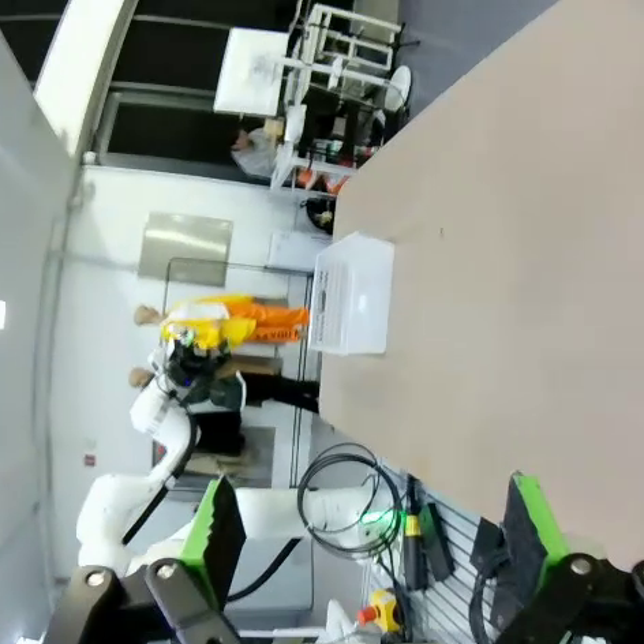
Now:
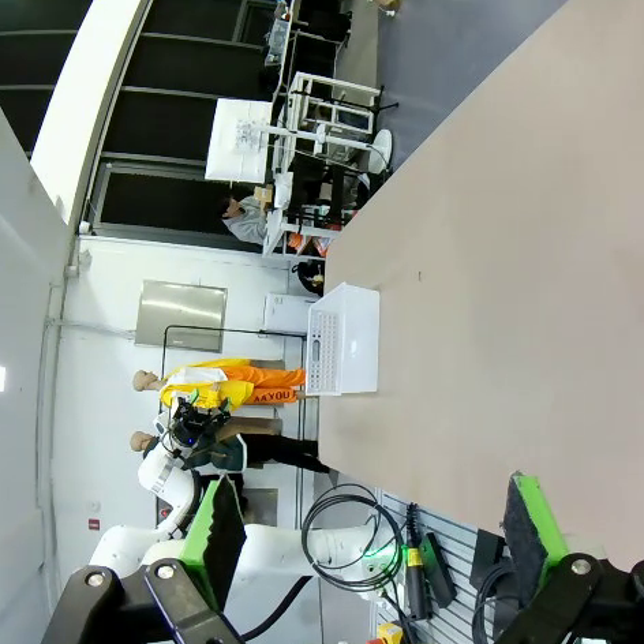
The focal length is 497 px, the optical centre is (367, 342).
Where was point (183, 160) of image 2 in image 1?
[193, 90]
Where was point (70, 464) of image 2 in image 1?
[69, 398]
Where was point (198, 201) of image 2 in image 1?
[207, 132]
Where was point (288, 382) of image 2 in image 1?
[291, 321]
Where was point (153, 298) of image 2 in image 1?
[157, 230]
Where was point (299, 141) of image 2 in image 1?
[314, 74]
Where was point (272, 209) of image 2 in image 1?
[282, 142]
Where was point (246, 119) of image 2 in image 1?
[260, 50]
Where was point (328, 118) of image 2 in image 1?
[345, 52]
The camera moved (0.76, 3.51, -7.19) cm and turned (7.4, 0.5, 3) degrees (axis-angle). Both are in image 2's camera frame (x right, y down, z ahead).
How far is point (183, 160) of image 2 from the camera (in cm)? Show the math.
Same point in image 1: (193, 90)
Lens distortion: too large to triangulate
Estimated depth ≈ 446.8 cm
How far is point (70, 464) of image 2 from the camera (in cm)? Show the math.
Same point in image 1: (69, 398)
Lens distortion: too large to triangulate
Estimated depth ≈ 379.5 cm
